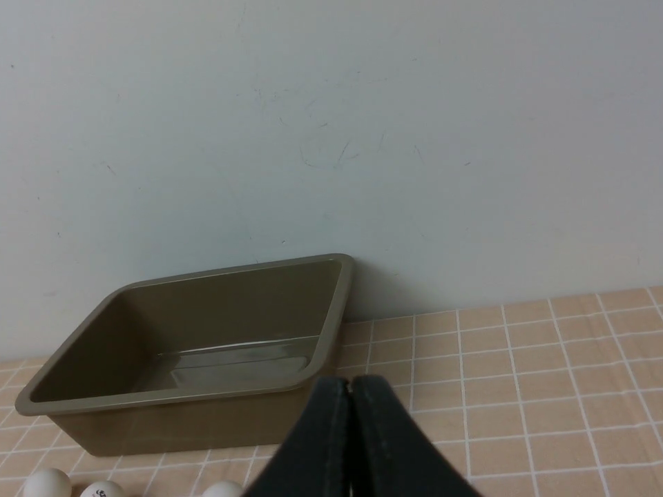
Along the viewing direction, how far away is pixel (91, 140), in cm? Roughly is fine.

68 cm

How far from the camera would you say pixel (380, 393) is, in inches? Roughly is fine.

4 in

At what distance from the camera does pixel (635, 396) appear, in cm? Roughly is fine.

52 cm

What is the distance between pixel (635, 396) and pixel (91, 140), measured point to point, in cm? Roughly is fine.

59 cm

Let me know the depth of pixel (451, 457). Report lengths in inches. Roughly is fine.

20 in

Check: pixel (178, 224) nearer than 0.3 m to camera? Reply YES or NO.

NO

